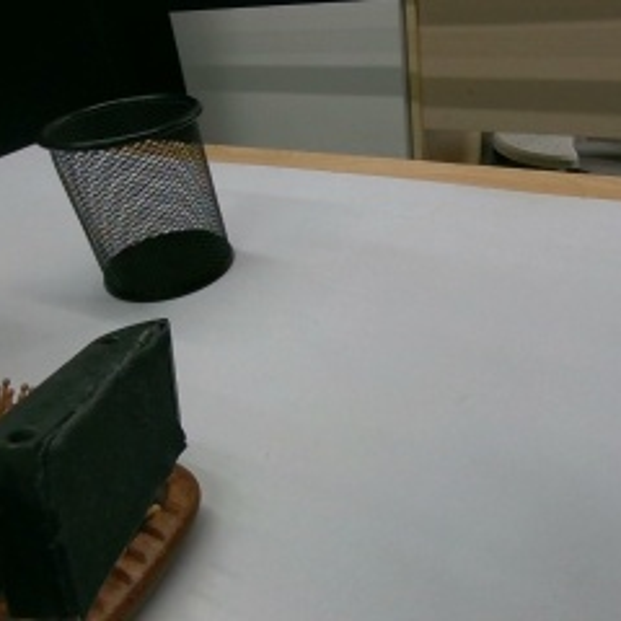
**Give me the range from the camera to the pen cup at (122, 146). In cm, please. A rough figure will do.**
28

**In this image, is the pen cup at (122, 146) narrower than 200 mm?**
yes

